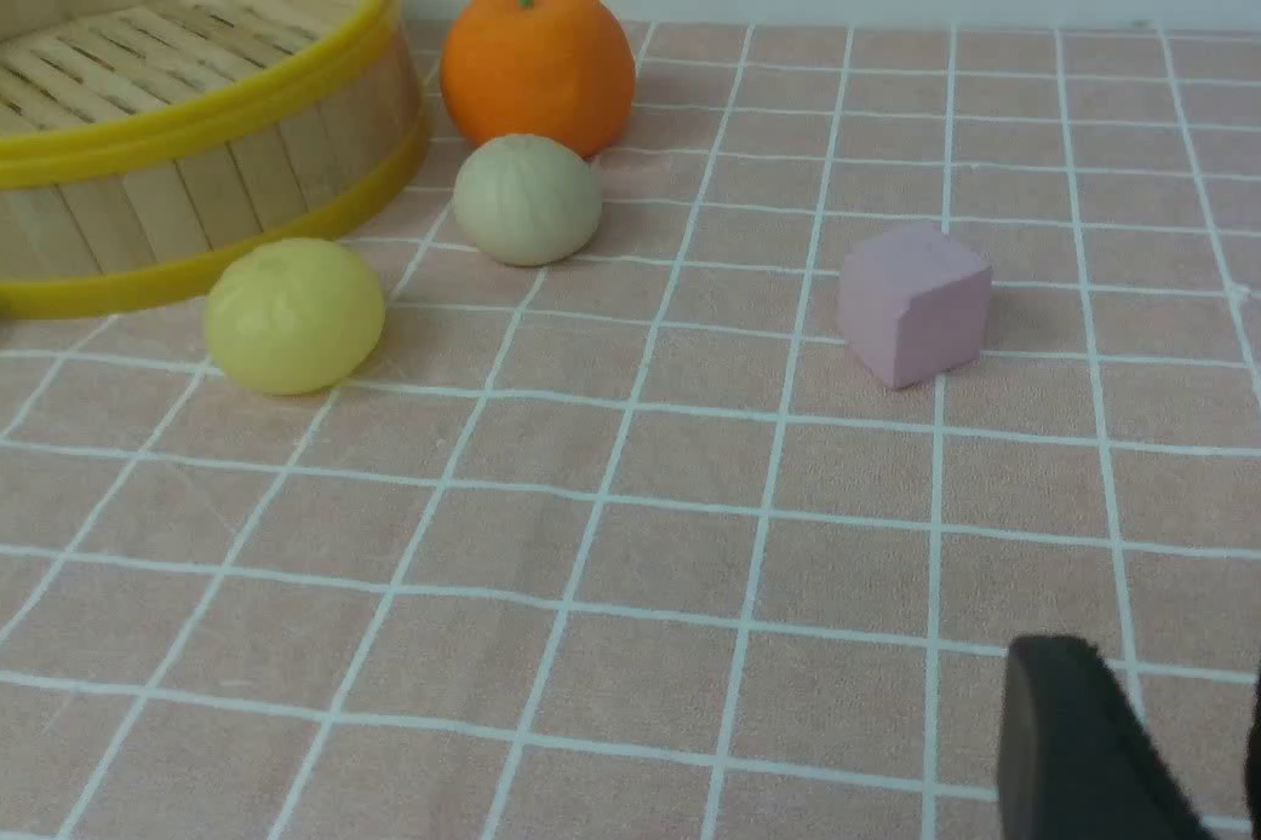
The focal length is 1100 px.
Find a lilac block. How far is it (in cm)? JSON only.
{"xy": [916, 301], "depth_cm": 32.6}
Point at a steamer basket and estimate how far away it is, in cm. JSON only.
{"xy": [176, 183], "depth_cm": 37.5}
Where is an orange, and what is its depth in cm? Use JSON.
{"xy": [537, 74], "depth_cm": 42.3}
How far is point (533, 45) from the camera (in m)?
0.42
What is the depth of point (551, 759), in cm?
26.5
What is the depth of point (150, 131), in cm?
36.1
